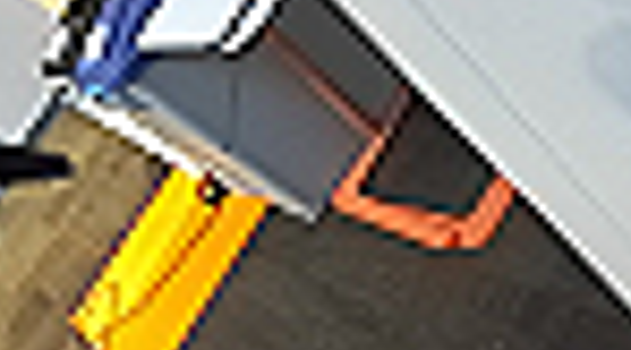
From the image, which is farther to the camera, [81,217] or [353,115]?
[81,217]

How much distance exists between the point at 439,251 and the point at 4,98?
1363 mm

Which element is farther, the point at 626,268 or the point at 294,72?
the point at 294,72

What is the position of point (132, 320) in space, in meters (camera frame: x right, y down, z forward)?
(-0.524, 0.413, 2.134)

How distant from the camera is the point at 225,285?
76.40 inches

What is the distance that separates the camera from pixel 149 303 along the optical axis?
83.76 inches

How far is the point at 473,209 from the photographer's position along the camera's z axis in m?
1.495

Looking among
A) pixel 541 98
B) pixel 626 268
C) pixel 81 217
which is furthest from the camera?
pixel 81 217

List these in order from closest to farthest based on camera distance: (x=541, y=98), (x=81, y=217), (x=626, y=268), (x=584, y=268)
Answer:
(x=541, y=98), (x=626, y=268), (x=584, y=268), (x=81, y=217)

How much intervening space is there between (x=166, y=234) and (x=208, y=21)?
3.626 feet

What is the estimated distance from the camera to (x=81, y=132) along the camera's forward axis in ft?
10.822

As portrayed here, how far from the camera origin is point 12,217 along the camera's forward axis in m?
3.251

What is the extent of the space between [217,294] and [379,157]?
0.562 meters

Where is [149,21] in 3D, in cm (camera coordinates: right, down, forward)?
(-35.2, -32.5, 155.7)

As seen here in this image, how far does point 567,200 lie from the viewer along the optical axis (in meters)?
0.845

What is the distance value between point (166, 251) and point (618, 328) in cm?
139.1

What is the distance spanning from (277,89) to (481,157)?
1.575ft

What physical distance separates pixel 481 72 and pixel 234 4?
67.7 centimetres

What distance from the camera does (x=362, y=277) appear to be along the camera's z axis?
1.616 metres

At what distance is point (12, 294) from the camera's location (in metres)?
2.776

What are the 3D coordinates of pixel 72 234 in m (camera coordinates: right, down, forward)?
(-0.899, 0.220, 2.748)

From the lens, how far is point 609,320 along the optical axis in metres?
1.189

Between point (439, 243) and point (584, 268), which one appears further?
point (439, 243)
